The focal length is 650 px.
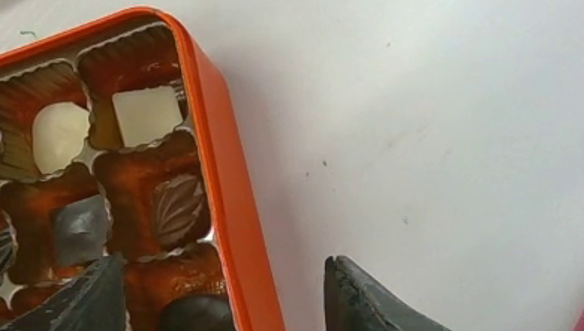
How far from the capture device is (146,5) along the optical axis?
1.010 ft

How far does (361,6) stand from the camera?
11.39 inches

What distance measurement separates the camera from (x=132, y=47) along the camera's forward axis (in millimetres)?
256

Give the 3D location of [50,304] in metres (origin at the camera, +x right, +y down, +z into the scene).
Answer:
(-0.041, 0.024, 0.107)

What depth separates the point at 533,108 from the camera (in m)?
0.268

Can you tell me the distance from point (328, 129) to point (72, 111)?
0.111 m

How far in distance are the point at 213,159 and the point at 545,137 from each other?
0.434 feet

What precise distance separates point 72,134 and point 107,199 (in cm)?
4.1

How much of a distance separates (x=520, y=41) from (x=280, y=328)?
0.497 ft

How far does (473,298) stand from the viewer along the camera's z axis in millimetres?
256

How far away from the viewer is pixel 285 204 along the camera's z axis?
277 mm

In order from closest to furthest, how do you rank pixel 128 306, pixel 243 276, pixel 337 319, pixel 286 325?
pixel 337 319 → pixel 243 276 → pixel 128 306 → pixel 286 325

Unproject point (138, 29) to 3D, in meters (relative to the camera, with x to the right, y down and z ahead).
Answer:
(-0.060, -0.052, 0.248)

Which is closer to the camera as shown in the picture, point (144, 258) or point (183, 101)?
point (144, 258)

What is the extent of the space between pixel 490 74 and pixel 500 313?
0.096 m

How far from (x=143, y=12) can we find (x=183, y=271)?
0.103 meters

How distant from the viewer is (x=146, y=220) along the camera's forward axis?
0.870 feet

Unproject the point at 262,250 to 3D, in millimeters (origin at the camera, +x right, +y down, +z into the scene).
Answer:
(-12, 35, 262)

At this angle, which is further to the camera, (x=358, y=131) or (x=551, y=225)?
(x=358, y=131)

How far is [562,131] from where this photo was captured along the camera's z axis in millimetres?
265

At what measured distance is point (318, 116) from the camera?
0.282 m

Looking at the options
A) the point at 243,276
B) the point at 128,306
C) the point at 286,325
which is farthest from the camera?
the point at 286,325

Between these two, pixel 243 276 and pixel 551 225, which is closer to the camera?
pixel 243 276
